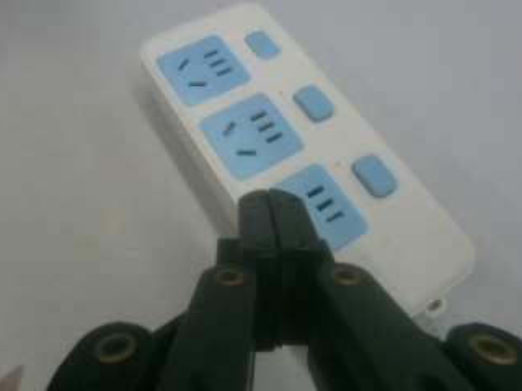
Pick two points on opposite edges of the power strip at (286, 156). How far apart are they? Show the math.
Physical span ≈ 16.3 cm
Edge pixels: (176, 29), (420, 310)
Span in pixels = sqrt((420 - 176)^2 + (310 - 29)^2) = 372 px
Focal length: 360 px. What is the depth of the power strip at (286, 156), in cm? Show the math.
Depth = focal length * physical span / span in pixels = 360 * 16.3 / 372 = 15.8 cm
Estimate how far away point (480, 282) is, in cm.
16.0
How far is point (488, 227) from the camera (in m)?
0.17
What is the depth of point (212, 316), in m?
0.06
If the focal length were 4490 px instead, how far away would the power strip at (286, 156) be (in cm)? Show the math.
Depth = focal length * physical span / span in pixels = 4490 * 16.3 / 372 = 196.7 cm
